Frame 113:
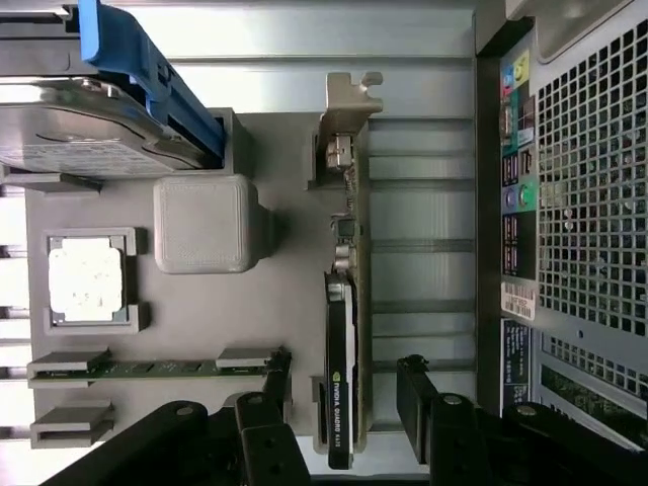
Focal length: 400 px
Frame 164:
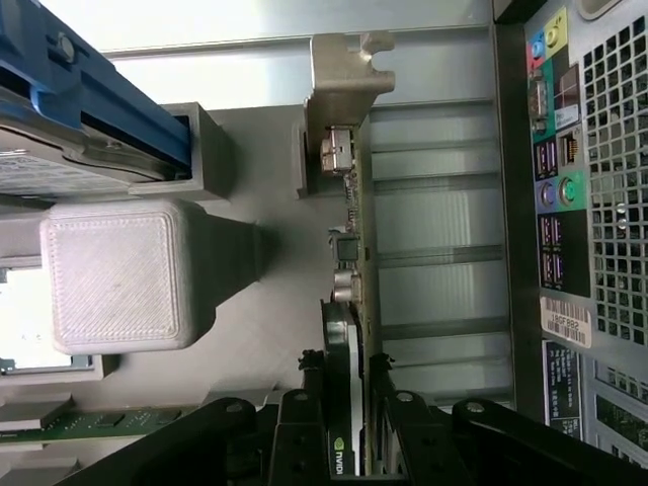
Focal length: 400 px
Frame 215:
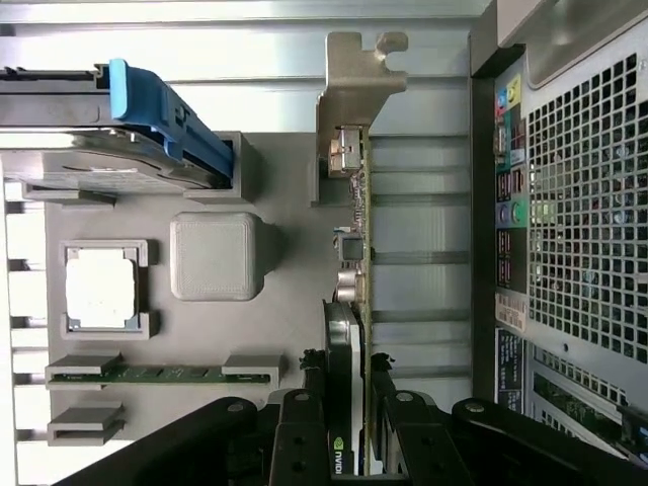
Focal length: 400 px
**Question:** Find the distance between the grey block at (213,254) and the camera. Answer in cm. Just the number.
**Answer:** 12.7

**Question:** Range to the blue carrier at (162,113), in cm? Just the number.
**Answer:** 12.1

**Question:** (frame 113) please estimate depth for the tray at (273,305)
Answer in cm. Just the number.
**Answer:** 25.7

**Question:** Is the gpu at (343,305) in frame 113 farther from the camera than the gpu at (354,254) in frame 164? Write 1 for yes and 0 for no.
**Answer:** 1

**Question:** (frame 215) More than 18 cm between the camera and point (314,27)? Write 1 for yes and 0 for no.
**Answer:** 1

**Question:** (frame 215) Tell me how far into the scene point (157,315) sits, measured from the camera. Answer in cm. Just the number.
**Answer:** 26.8

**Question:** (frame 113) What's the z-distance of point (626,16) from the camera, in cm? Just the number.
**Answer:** 14.5

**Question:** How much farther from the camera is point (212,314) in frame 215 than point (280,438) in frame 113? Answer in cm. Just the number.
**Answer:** 18.6

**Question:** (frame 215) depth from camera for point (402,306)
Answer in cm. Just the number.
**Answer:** 27.5

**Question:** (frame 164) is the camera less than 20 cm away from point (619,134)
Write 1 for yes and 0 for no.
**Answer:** 1

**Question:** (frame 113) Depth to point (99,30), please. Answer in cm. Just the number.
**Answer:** 9.3

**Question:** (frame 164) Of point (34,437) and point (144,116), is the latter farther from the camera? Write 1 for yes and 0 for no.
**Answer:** 0

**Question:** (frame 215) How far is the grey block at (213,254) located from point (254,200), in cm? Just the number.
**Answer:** 14.0

